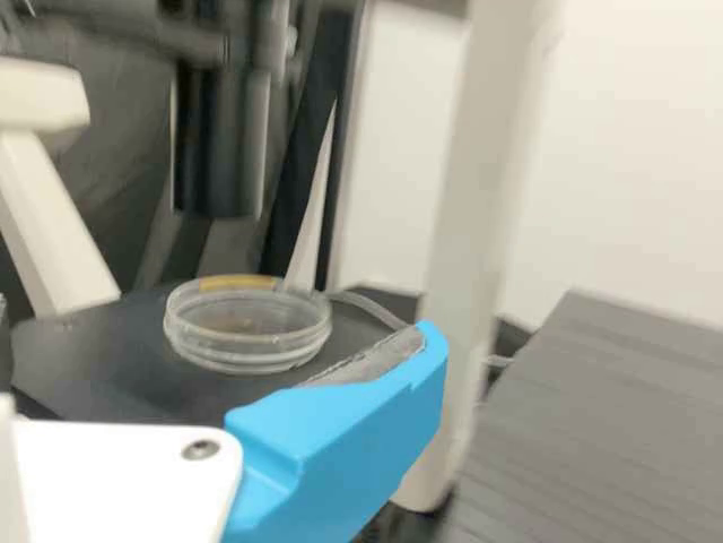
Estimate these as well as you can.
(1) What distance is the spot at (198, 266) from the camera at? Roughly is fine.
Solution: 40 in
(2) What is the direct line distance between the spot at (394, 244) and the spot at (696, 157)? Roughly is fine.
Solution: 21 in
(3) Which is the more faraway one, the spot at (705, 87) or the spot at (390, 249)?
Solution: the spot at (390, 249)
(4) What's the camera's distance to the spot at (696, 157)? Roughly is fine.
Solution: 31 in
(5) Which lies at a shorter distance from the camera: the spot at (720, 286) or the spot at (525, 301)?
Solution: the spot at (720, 286)
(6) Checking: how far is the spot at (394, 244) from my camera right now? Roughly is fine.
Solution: 42 in
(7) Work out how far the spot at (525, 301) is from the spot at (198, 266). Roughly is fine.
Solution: 25 in
